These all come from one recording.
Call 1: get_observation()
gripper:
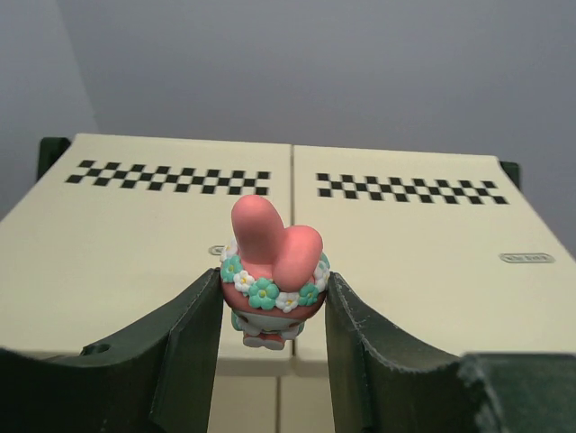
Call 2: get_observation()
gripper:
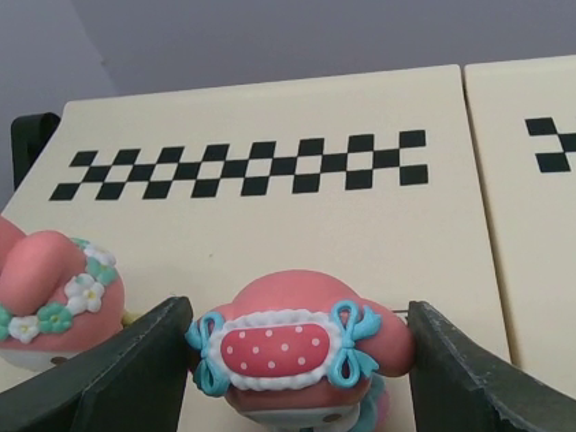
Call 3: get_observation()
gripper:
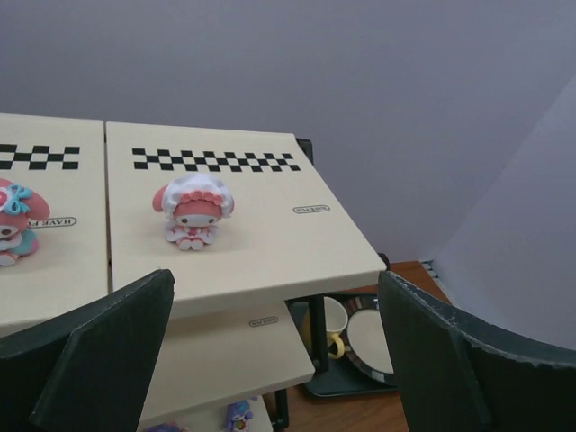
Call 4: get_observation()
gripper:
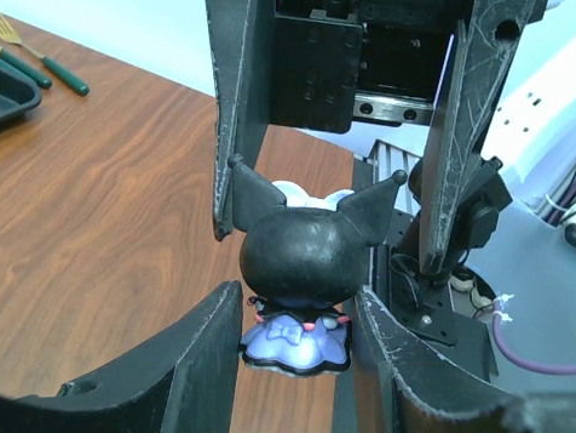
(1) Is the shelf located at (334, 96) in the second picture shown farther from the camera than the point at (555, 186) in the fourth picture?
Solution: No.
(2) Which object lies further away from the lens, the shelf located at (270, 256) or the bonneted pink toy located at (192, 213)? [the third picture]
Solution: shelf
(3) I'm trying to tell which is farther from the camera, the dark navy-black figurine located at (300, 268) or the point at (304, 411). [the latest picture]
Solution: point at (304, 411)
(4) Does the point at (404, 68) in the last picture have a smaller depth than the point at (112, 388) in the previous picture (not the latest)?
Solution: No.
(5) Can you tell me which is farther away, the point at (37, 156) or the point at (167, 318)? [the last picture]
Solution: point at (37, 156)
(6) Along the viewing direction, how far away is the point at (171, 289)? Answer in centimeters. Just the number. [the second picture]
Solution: 21.7
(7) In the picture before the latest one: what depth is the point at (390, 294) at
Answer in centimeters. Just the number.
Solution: 12.8
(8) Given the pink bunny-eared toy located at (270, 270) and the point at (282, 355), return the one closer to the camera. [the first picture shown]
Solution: pink bunny-eared toy located at (270, 270)
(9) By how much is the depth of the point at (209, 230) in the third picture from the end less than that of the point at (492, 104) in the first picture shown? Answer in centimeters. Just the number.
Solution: 24.1
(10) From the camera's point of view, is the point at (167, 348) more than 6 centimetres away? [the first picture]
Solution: Yes.
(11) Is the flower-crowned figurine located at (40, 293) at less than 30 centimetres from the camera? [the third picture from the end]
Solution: Yes.
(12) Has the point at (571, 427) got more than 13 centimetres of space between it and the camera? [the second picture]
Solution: No.
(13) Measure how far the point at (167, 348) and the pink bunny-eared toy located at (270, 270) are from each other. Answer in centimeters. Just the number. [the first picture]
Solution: 5.5
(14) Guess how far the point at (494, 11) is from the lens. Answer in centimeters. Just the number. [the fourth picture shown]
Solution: 14.2
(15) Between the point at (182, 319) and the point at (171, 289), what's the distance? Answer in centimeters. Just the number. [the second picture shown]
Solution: 8.3
